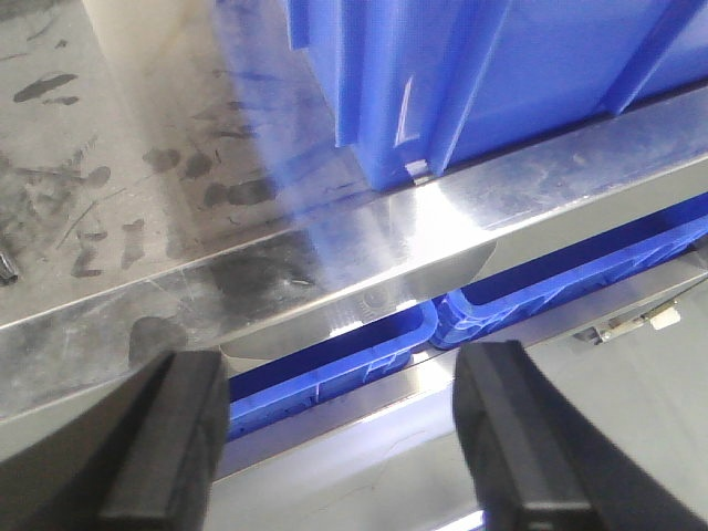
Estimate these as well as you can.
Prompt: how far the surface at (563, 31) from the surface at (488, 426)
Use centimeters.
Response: 16.5

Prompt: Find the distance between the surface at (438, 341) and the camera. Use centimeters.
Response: 64.9

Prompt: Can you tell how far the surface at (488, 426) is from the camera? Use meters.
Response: 0.089

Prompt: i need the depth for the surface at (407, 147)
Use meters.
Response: 0.235

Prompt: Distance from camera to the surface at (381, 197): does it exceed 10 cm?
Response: Yes

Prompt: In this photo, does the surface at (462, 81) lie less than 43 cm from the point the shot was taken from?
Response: Yes

